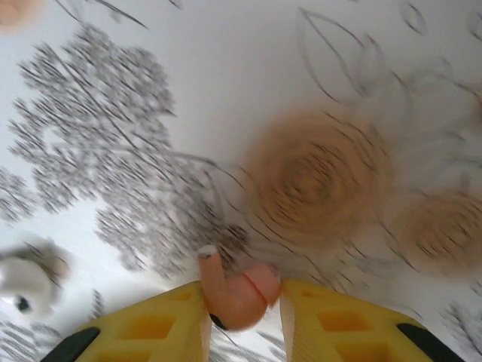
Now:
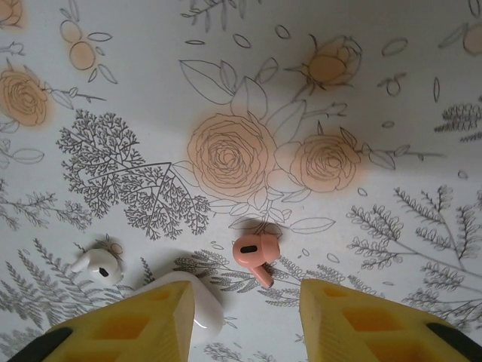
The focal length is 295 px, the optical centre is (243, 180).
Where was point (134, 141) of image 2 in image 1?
[167, 110]
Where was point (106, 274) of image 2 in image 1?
[25, 306]
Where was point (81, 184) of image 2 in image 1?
[40, 148]
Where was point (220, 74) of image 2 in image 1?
[357, 55]
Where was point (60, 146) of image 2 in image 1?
[26, 74]
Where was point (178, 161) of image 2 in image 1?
[228, 164]
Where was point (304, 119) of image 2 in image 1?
[448, 165]
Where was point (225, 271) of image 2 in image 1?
[226, 345]
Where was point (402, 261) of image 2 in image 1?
out of view
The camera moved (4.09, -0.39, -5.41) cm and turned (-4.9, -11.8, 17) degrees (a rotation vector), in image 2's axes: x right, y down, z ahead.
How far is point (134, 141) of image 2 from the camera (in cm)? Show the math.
In image 1: (167, 110)
Lens distortion: small
With the camera's turn undone = (167, 110) rotated by (4.9, 11.8, -17) degrees = (207, 102)
Parallax in x = 207 - 134 = 73 px
Pixels from centre = 207 - 243 = -36 px
Depth = (focal length * move right - pixels from centre * move ahead) / parallax = (295 * 4.09 - (-36) * (-5.41)) / 73 = (1206.55 - 194.76) / 73 = 1011.79 / 73 = 13.9 cm
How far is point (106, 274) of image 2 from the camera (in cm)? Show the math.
In image 1: (25, 306)
Lens distortion: small
With the camera's turn undone = (25, 306) rotated by (4.9, 11.8, -17) degrees = (147, 308)
Parallax in x = 147 - 106 = 41 px
Pixels from centre = 147 - 243 = -96 px
Depth = (focal length * move right - pixels from centre * move ahead) / parallax = (295 * 4.09 - (-96) * (-5.41)) / 41 = (1206.55 - 519.36) / 41 = 687.19 / 41 = 16.8 cm
